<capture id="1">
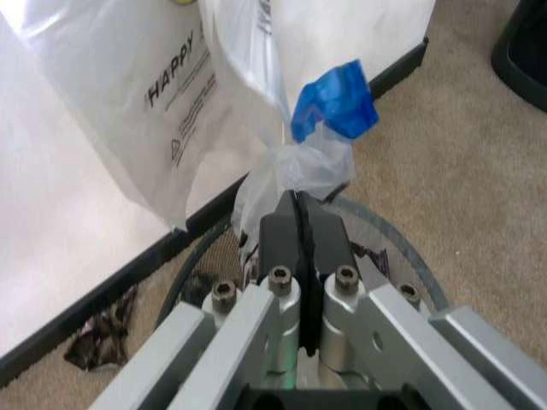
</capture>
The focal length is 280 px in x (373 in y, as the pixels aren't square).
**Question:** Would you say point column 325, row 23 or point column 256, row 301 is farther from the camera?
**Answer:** Point column 325, row 23

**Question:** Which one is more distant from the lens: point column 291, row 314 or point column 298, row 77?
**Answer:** Point column 298, row 77

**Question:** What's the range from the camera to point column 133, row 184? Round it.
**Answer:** 25 cm

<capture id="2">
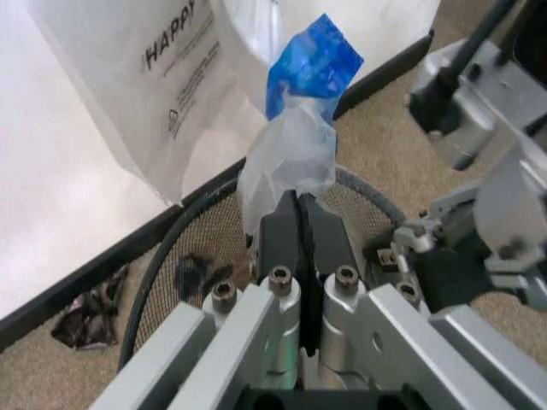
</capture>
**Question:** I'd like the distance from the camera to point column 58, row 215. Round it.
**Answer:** 36 cm

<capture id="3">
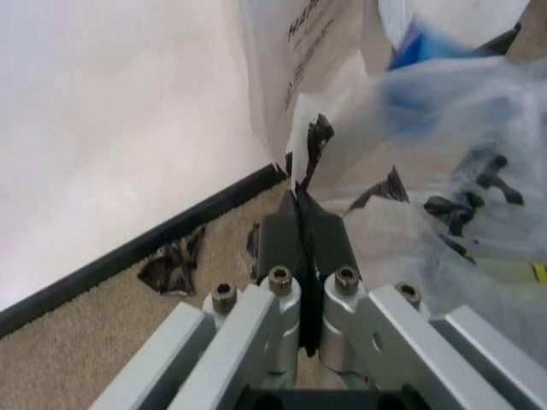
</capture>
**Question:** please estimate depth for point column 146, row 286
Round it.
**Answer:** 49 cm

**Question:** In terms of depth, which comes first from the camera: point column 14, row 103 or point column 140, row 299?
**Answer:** Point column 14, row 103

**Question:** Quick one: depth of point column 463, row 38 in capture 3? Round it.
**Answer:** 53 cm

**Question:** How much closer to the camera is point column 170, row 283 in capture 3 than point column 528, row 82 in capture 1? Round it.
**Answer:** 10 cm

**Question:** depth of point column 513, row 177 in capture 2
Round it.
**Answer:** 12 cm

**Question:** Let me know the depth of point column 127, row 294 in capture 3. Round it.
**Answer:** 48 cm

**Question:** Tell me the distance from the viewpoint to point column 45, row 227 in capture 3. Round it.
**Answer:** 36 cm

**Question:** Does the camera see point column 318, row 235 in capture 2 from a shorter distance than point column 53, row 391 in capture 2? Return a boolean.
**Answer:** True

